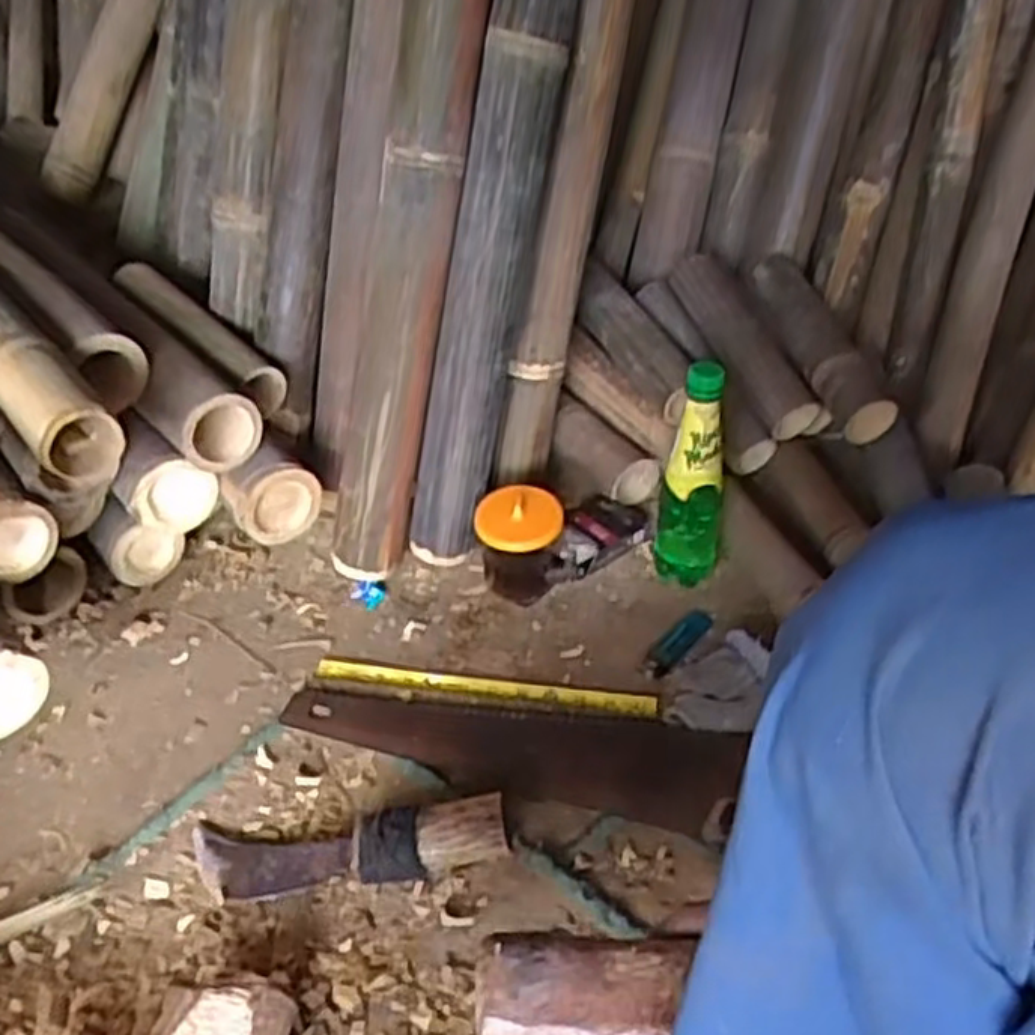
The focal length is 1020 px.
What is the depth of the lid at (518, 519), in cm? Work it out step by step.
Edge pixels: (473, 519), (564, 519)
Actual size: about 8.2 cm
Size in the image = 564 - 473 = 91 px
Depth = focal length * actual size / size in the image = 1020 * 8.2 / 91 = 91.9 cm
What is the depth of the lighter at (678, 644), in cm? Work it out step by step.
Edge pixels: (648, 671), (708, 612)
Actual size: about 7.4 cm
Size in the image = sqrt((708 - 648)^2 + (671 - 612)^2) = 84 px
Depth = focal length * actual size / size in the image = 1020 * 7.4 / 84 = 89.9 cm
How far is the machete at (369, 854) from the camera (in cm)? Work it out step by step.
Edge pixels: (196, 864), (505, 834)
Actual size: about 22.9 cm
Size in the image = sqrt((505 - 196)^2 + (864 - 834)^2) = 310 px
Depth = focal length * actual size / size in the image = 1020 * 22.9 / 310 = 75.3 cm
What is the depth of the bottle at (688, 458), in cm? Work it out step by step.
Edge pixels: (696, 360), (684, 586)
Actual size: about 20.3 cm
Size in the image = sqrt((696 - 684)^2 + (586 - 360)^2) = 226 px
Depth = focal length * actual size / size in the image = 1020 * 20.3 / 226 = 91.6 cm
